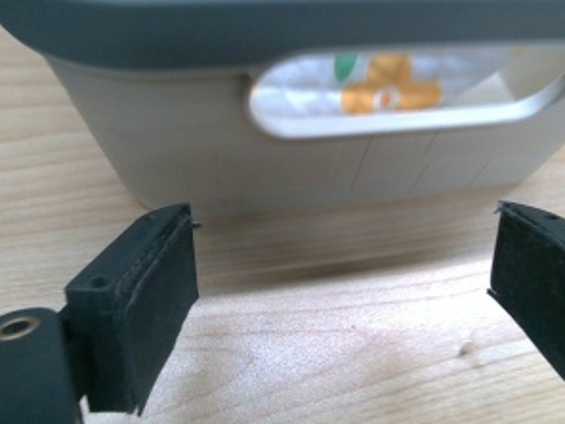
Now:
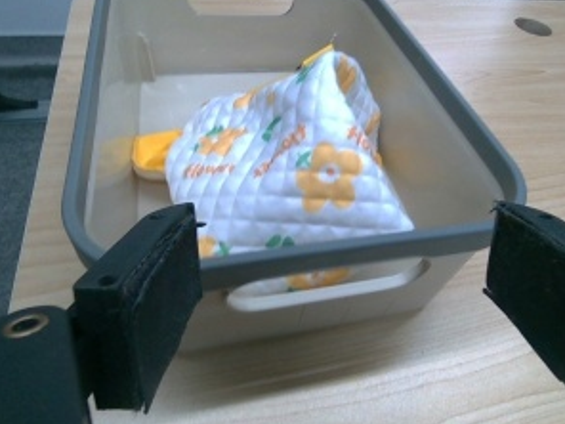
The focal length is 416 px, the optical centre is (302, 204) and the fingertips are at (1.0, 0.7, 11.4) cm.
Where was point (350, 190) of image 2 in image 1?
out of view
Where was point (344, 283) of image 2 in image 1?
[432, 110]
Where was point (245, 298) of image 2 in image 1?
[278, 118]
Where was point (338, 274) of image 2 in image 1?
[422, 99]
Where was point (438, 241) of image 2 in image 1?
out of view
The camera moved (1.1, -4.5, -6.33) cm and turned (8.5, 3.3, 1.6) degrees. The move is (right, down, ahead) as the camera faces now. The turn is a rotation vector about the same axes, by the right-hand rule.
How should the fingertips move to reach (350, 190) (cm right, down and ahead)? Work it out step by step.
In image 1: out of view, so can't triangulate
Depth ≈ 17.8 cm
Right of the camera = (x − centre x) × depth / focal length = (350 − 302) × 17.8 / 416 = 2.1 cm
Down from the camera = (y − centre y) × depth / focal length = (190 − 204) × 17.8 / 416 = -0.6 cm
From the fingertips = (right, down, depth) − fingertips = (2.1, -0.6, 17.8) − (1.0, 0.7, 11.4) = (1.1, -1.3, 6.4) cm
Is that point where the fingertips would close? no
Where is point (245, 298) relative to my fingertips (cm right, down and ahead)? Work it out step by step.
In image 1: (278, 118)
Lens distortion: small
Without the rotation = (278, 118) rotated by (-8.5, -3.3, -1.6) degrees = (253, 182)
Shift in y = 182 − 298 = -116 px
Pixels from centre = 182 − 204 = -22 px
Depth = (focal length × move down − pixels from centre × move ahead) / shift = (416 × (-4.5) − (-22) × (-6.33)) / (-116) = (-1872 − 139.26) / (-116) = -2011.26 / (-116) = 17.3 cm
Right of the camera = (x − centre x) × depth / focal length = (245 − 302) × 17.3 / 416 = -2.4 cm
Down from the camera = (y − centre y) × depth / focal length = (298 − 204) × 17.3 / 416 = 3.9 cm
From the fingertips = (right, down, depth) − fingertips = (-2.4, 3.9, 17.3) − (1.0, 0.7, 11.4) = (-3.4, 3.2, 5.9) cm
Is that point where the fingertips would close? no
